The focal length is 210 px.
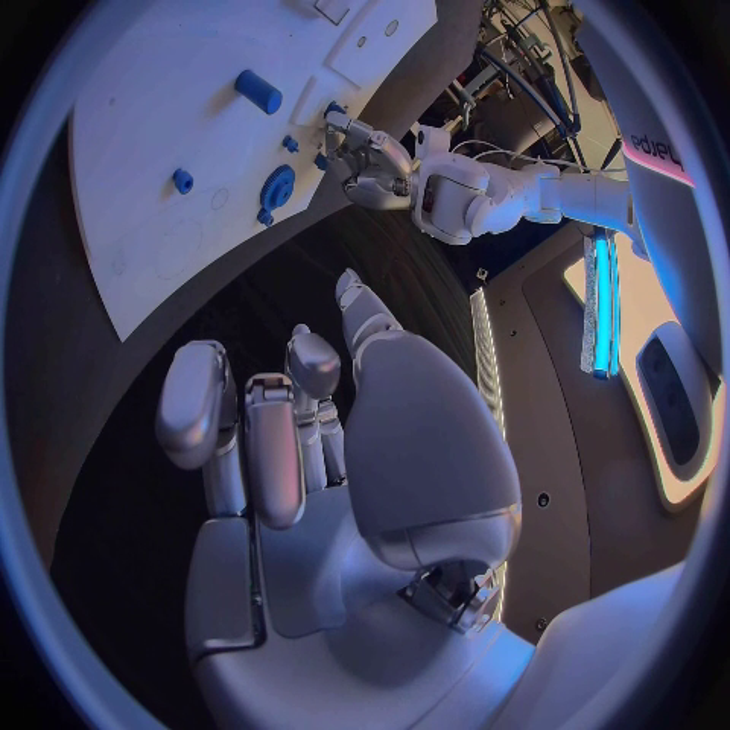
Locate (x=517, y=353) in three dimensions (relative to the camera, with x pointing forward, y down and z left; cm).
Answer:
(157.0, -8.4, -147.8)

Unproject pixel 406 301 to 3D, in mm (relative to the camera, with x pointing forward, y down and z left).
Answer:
(1414, -361, -339)

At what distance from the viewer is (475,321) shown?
2.360 meters

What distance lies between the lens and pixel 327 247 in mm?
1021

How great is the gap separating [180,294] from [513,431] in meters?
1.797

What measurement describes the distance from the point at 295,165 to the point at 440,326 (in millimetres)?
1641

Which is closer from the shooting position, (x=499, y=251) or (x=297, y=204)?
(x=297, y=204)

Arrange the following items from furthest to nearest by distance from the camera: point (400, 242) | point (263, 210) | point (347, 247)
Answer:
point (400, 242)
point (347, 247)
point (263, 210)

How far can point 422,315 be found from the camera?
149.9 centimetres

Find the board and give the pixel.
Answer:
(152, 242)

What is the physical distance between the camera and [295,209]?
1.163 feet

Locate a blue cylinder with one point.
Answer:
(257, 93)

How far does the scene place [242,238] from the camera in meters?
0.260

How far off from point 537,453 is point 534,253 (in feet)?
7.757

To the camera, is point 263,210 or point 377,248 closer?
point 263,210

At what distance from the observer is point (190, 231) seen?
15.4 centimetres

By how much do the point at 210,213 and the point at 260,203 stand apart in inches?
3.49

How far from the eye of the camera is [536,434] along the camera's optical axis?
108.9 centimetres

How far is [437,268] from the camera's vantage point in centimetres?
219.3
